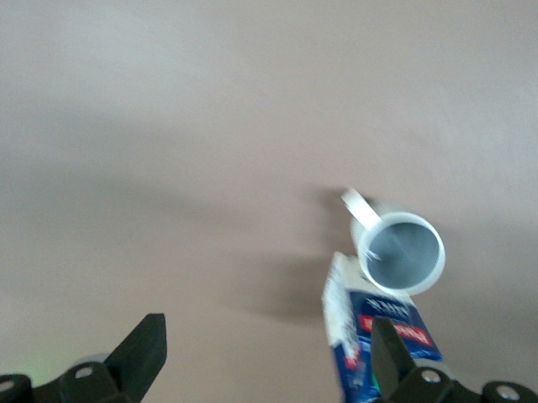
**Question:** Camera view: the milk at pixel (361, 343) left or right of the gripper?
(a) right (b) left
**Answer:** (a)

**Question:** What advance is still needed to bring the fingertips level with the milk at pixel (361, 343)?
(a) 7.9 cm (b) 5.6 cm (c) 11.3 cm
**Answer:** (c)

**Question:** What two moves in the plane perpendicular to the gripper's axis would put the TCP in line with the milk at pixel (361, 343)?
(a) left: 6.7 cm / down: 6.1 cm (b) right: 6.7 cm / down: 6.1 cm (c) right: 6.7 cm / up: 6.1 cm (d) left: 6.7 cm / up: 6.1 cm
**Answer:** (b)

